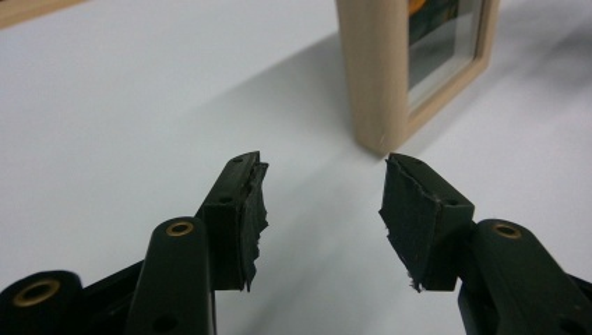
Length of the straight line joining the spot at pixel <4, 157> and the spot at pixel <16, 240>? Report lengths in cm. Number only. 6.1
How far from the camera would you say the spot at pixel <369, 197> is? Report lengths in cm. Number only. 17.1
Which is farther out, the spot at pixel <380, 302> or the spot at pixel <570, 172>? spot at pixel <570, 172>
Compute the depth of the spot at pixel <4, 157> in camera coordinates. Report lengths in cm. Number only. 18.1
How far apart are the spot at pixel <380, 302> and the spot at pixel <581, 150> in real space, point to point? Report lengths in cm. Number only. 16.9
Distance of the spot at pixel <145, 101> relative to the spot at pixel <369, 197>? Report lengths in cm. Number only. 16.2
